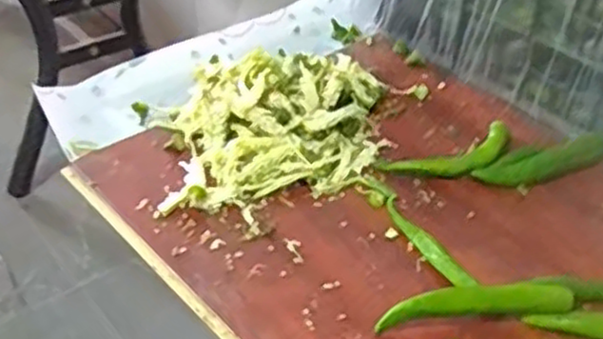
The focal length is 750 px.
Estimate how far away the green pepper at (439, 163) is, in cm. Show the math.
Endpoints: (378, 169), (506, 125)
True size ≈ 12.4 cm
Size in pixels = √((506 − 378)² + (169 − 125)²) = 135 px
Distance = focal length × true size / size in pixels = 750 × 12.4 / 135 = 68.9 cm
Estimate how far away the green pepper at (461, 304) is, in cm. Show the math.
Endpoints: (377, 321), (574, 298)
True size ≈ 14.2 cm
Size in pixels = √((574 − 377)² + (321 − 298)²) = 198 px
Distance = focal length × true size / size in pixels = 750 × 14.2 / 198 = 53.8 cm
